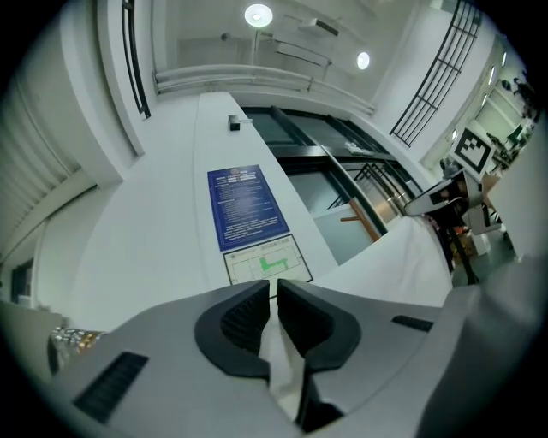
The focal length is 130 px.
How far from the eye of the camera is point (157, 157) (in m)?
0.674

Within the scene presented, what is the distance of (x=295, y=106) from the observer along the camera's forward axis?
2.492 meters

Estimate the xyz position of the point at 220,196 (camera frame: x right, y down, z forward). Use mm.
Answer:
(-247, -96, 586)

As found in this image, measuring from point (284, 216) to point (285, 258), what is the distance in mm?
197

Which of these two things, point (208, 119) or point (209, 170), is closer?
point (209, 170)

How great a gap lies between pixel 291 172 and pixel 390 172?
2220 millimetres

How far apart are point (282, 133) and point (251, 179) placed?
1.866 meters

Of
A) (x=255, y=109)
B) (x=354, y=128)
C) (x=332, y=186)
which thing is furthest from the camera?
(x=354, y=128)

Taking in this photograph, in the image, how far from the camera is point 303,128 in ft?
7.540

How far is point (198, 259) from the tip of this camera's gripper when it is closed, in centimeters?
44.5

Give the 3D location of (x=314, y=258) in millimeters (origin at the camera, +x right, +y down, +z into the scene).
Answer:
(175, 177, 514)

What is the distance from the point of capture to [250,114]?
7.499 ft

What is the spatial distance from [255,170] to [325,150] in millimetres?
1245

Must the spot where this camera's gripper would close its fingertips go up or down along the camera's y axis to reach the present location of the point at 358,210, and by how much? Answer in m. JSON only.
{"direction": "up", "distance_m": 0.083}

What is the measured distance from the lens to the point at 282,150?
1.324 meters

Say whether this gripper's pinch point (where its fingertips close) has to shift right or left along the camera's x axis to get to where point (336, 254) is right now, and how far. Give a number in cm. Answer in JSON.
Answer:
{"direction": "right", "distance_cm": 49.2}

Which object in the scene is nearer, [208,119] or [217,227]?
[217,227]

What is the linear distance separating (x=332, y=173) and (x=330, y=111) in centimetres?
283.2

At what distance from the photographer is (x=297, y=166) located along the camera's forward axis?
1.407m

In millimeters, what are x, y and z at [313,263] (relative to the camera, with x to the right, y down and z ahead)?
(169, 192, 503)

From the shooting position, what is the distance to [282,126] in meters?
2.157

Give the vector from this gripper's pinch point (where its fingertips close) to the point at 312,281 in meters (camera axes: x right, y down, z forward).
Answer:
(0.144, 0.197, 0.350)

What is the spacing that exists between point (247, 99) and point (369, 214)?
2.914 meters

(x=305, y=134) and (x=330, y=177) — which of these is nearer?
(x=330, y=177)

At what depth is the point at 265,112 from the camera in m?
2.384

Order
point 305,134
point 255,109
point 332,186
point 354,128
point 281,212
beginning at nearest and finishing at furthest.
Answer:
point 281,212, point 332,186, point 305,134, point 255,109, point 354,128

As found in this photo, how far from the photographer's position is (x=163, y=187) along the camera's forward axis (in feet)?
1.851
